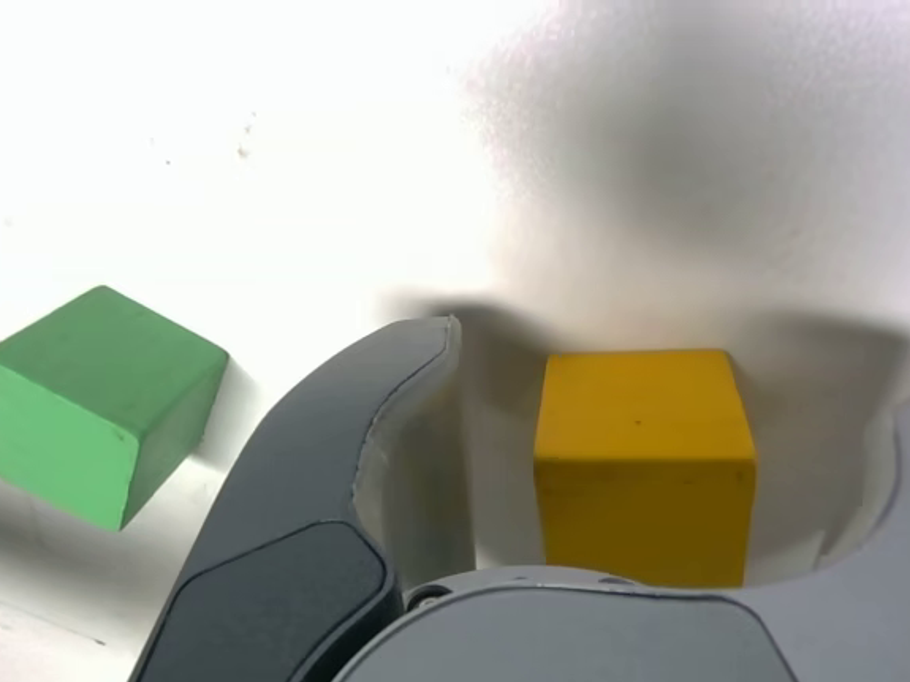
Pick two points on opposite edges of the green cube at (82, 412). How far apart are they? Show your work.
Real size ≈ 5.5 cm
Endpoints: (40, 497), (137, 303)
Size in the image = √((137 − 40)² + (497 − 303)²) = 217 px
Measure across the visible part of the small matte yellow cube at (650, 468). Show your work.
Real size ≈ 4.0 cm
Endpoints: (535, 468), (755, 468)
Size in the image = 755 − 535 = 220 px
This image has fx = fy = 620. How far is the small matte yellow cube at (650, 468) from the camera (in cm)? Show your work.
Depth = focal length × real size / size in the image = 620 × 4.0 / 220 = 11.3 cm
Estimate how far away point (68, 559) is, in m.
0.244
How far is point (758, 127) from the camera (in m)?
0.116
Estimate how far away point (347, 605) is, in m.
0.065
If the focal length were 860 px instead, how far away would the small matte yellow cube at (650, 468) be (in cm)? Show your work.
Depth = focal length × real size / size in the image = 860 × 4.0 / 220 = 15.6 cm
